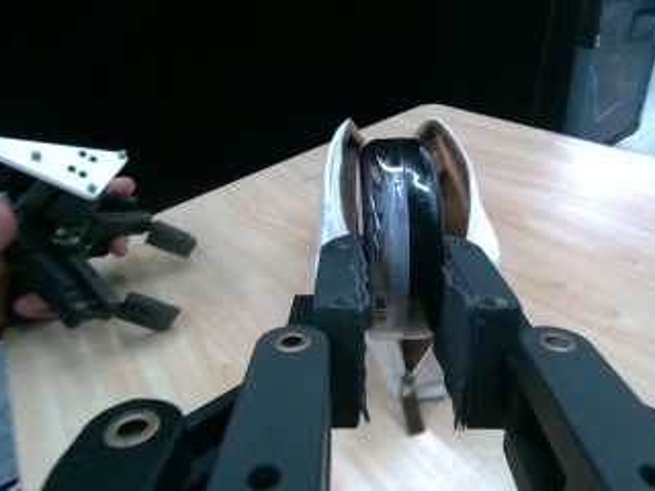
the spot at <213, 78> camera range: 39.3 in.
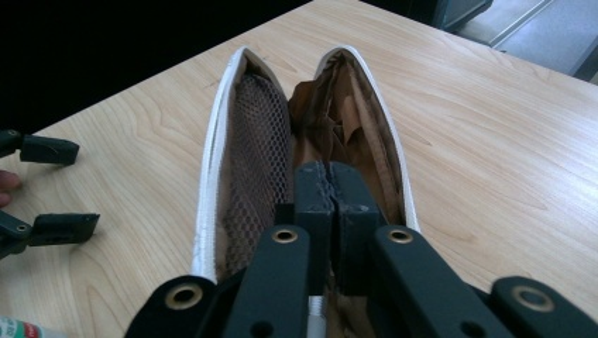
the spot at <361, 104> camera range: 6.7 in.
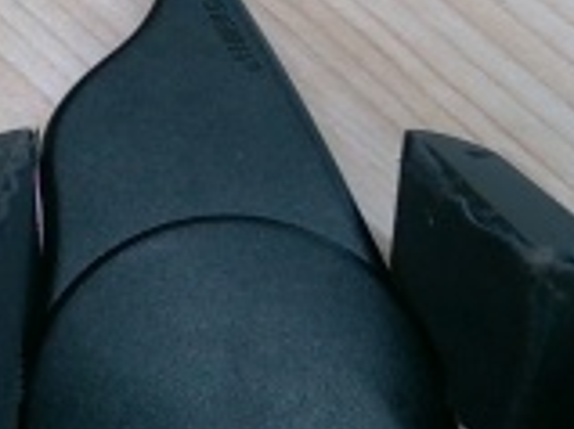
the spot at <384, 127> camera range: 4.9 in.
